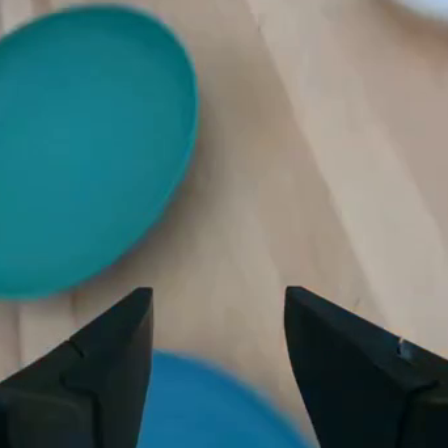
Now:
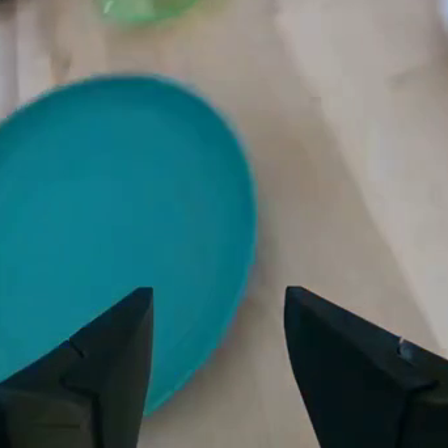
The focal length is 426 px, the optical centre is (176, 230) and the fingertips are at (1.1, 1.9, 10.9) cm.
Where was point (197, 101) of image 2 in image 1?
[160, 29]
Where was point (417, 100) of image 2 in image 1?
[344, 26]
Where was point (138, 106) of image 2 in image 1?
[108, 31]
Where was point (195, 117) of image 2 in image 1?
[158, 45]
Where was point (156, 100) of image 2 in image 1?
[124, 29]
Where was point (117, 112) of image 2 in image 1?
[90, 36]
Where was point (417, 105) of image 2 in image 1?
[344, 30]
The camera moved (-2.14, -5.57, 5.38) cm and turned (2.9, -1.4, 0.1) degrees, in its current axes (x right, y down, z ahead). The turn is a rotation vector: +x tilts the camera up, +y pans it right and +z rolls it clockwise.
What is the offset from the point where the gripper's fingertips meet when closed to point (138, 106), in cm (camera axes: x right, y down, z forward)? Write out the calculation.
Same point in image 1: (108, 31)
Lens distortion: small
With the camera's turn undone = (108, 31) rotated by (-2.9, 1.4, -0.1) degrees = (120, 57)
Shift in y = 57 - 106 = -49 px
Pixels from centre = 57 - 230 = -173 px
Depth = (focal length * move down - pixels from centre * move ahead) / shift = (426 * (-5.57) - (-173) * 5.38) / (-49) = (-2372.82 - (-930.74)) / (-49) = -1442.08 / (-49) = 29.4 cm
Right of the camera = (x - centre x) * depth / focal length = (138 - 176) * 29.4 / 426 = -2.6 cm
Down from the camera = (y - centre y) * depth / focal length = (106 - 230) * 29.4 / 426 = -8.6 cm
From the fingertips = (right, down, depth) - fingertips = (-2.6, -8.6, 29.4) - (1.1, 1.9, 10.9) = (-3.7, -10.5, 18.5) cm
Between the fingers? no
